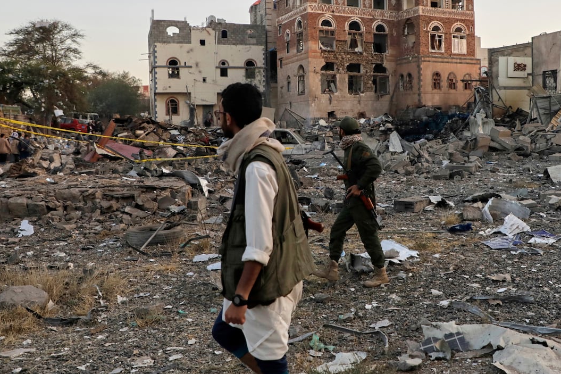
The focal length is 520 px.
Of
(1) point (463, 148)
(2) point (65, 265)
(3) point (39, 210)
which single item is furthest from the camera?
(1) point (463, 148)

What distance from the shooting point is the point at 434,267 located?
525cm

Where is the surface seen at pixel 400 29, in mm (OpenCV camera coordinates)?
(8723, -11436, 36456)

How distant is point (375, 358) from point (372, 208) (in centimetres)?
162

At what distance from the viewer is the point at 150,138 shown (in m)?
19.0

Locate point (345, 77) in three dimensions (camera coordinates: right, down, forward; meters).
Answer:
(4.51, -7.57, 35.36)

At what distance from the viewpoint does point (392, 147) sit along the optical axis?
55.5 ft

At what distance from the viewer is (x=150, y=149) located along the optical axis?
55.8 ft

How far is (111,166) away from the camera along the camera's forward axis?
45.6ft

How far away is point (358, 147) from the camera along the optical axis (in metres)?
4.80

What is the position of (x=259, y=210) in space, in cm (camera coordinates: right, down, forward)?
(-8, 9, 211)

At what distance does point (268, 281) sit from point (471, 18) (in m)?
38.9

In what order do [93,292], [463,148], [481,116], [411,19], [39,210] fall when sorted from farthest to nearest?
[411,19] → [481,116] → [463,148] → [39,210] → [93,292]

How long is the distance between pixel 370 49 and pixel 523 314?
3411 cm

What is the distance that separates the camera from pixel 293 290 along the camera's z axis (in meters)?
2.35

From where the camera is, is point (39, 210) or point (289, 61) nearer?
point (39, 210)

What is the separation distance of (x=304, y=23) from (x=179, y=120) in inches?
498

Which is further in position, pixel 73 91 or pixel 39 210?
pixel 73 91

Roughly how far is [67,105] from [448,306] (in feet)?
127

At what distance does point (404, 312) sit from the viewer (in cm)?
413

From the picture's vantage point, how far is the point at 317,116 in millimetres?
34595

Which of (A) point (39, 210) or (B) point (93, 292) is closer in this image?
(B) point (93, 292)

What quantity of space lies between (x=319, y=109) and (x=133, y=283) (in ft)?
98.9
